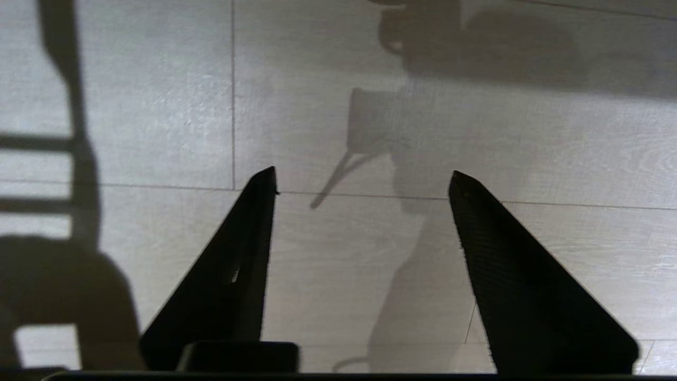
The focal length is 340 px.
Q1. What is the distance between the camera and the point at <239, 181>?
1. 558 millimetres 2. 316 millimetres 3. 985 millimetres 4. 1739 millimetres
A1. 2

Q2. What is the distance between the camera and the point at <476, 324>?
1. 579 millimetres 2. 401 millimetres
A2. 2

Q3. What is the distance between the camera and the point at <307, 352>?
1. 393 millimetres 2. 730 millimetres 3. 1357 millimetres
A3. 1

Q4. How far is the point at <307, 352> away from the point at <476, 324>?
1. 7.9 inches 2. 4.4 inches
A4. 1

